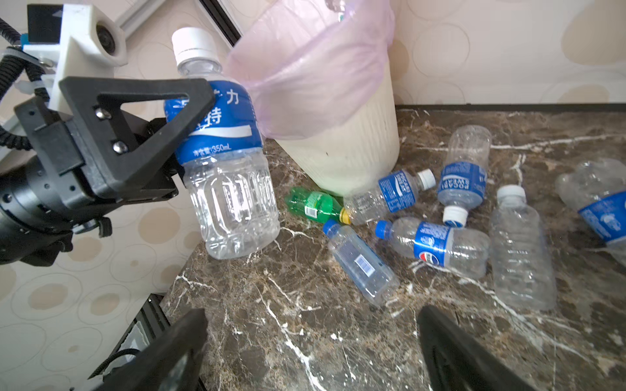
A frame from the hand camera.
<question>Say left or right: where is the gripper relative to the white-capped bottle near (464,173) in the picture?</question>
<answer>left</answer>
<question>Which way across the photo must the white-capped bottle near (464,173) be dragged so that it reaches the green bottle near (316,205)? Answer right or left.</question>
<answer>left</answer>
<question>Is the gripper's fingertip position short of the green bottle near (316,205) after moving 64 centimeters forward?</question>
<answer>no</answer>
